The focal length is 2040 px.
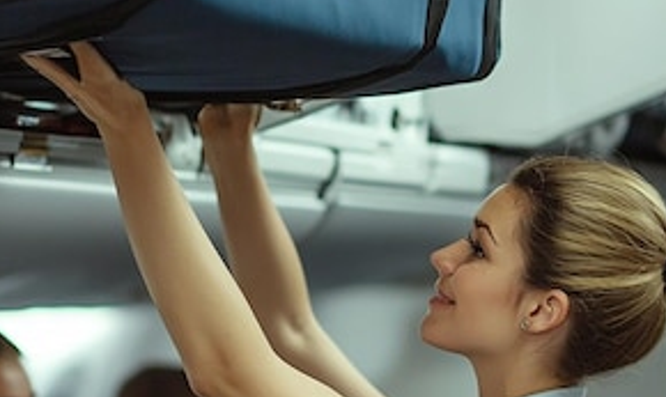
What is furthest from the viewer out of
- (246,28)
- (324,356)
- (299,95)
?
(324,356)

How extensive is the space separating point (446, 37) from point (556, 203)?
282 millimetres

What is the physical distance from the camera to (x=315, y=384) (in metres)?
2.43

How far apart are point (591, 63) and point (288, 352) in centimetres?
112

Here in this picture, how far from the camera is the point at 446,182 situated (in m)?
4.32

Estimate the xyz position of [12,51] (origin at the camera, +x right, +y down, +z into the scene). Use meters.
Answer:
(-0.34, -0.16, 2.17)

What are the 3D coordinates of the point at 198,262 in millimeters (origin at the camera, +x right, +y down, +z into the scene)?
(-156, 75, 2379)

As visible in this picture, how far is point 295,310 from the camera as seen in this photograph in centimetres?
312

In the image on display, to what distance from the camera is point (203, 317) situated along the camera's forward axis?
2.39 m

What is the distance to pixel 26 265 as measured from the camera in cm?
361

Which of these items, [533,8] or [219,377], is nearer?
[219,377]

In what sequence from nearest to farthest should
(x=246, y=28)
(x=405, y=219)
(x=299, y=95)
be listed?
(x=246, y=28) → (x=299, y=95) → (x=405, y=219)

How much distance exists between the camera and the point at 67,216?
339cm

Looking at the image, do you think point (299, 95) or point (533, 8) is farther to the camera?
point (533, 8)

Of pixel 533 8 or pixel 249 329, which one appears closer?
pixel 249 329

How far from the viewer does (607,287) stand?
265 cm

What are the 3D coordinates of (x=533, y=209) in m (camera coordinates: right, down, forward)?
(0.26, 0.02, 2.67)

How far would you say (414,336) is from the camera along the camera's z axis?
801 cm

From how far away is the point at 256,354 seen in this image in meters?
2.38

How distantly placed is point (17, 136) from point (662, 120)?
6.14 feet

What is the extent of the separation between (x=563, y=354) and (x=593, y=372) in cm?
6

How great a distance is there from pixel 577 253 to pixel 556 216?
2.1 inches

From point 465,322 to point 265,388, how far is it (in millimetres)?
391
